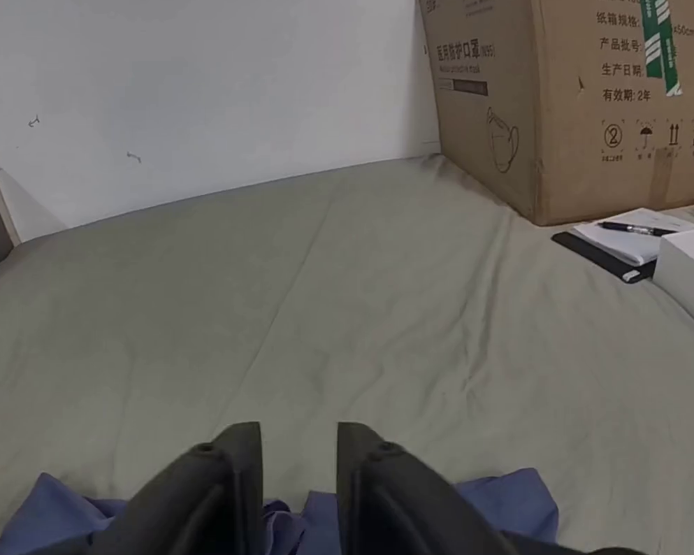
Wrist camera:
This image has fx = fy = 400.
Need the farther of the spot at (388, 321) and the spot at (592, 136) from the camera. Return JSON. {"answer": "spot at (592, 136)"}
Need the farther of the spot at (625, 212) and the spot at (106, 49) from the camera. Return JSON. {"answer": "spot at (106, 49)"}
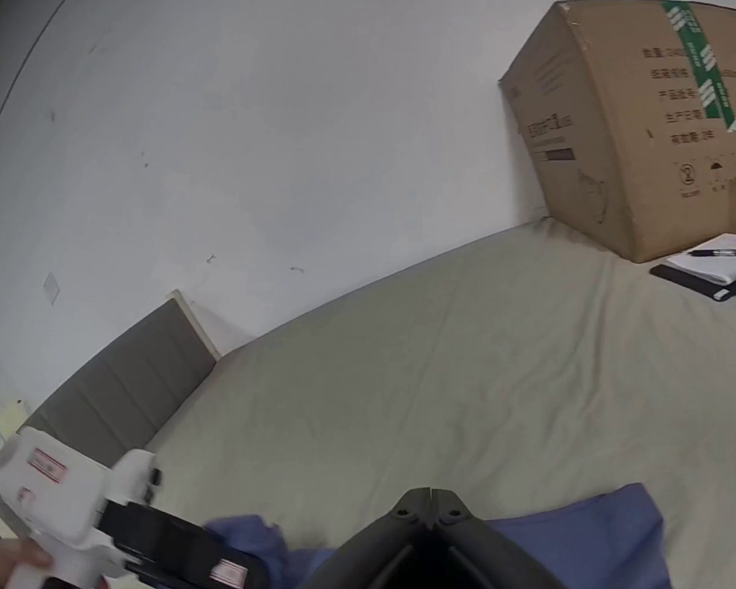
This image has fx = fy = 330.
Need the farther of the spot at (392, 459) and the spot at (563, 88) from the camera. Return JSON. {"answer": "spot at (563, 88)"}
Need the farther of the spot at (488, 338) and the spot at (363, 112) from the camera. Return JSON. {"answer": "spot at (363, 112)"}
